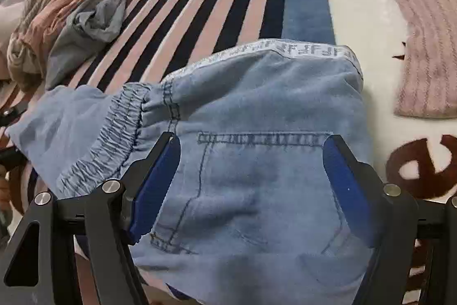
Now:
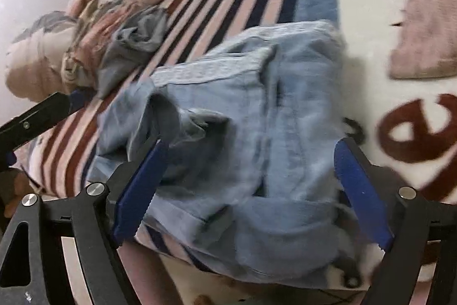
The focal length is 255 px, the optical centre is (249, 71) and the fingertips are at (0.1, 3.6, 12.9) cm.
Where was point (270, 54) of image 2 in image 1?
[296, 74]
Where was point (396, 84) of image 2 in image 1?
[402, 121]
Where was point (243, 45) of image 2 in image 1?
[258, 57]
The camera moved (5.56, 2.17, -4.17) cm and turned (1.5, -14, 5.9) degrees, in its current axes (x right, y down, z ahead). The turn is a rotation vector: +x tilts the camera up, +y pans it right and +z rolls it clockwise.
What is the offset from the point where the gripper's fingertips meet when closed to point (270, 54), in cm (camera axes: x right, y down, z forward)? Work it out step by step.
In image 1: (296, 74)
Lens distortion: small
With the camera's turn undone = (296, 74) rotated by (-1.5, 14, -5.9) degrees = (365, 73)
Shift in x = 365 − 270 = 95 px
Pixels from centre = 365 − 249 = 116 px
Depth = (focal length × move right − pixels from centre × move ahead) / shift = (255 × 5.56 − 116 × (-4.17)) / 95 = (1417.8 − (-483.72)) / 95 = 1901.52 / 95 = 20.0 cm
Right of the camera = (x − centre x) × depth / focal length = (270 − 249) × 20.0 / 255 = 1.6 cm
Down from the camera = (y − centre y) × depth / focal length = (54 − 71) × 20.0 / 255 = -1.3 cm
Offset = (right, down, depth) − fingertips = (1.6, -1.3, 20.0) − (0.1, 3.6, 12.9) = (1.5, -4.9, 7.1) cm
Between the fingers? no
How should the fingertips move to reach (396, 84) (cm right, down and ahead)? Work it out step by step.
In image 1: (402, 121)
Lens distortion: too large to triangulate
Estimated depth ≈ 19.7 cm
Right of the camera ≈ 13.0 cm
Down from the camera ≈ 1.1 cm
Offset = (right, down, depth) − fingertips = (13.0, 1.1, 19.7) − (0.1, 3.6, 12.9) = (12.9, -2.5, 6.8) cm
Between the fingers? no
